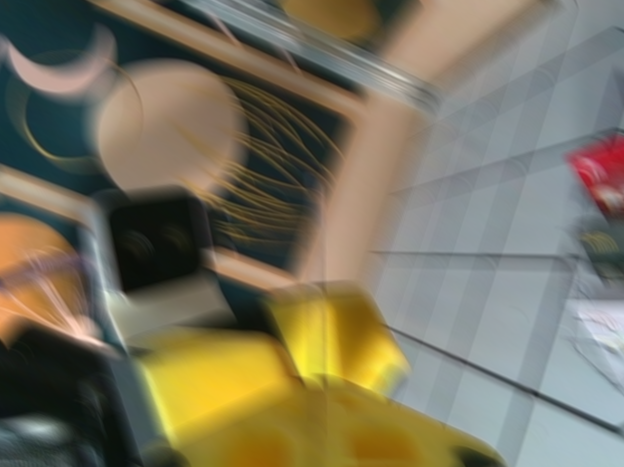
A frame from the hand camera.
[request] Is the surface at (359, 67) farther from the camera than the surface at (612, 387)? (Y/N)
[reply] Y
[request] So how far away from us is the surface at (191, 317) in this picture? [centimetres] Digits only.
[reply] 18.9
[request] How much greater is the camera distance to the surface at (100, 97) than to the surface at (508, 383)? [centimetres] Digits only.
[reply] 40.1
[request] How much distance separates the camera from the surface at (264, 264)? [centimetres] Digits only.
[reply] 77.8
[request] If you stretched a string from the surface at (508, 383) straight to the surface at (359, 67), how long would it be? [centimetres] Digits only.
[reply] 62.9
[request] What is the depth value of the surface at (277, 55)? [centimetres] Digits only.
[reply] 80.0
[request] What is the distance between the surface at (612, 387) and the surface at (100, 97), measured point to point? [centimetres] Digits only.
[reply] 78.6
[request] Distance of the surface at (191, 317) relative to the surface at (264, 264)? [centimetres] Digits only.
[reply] 58.9
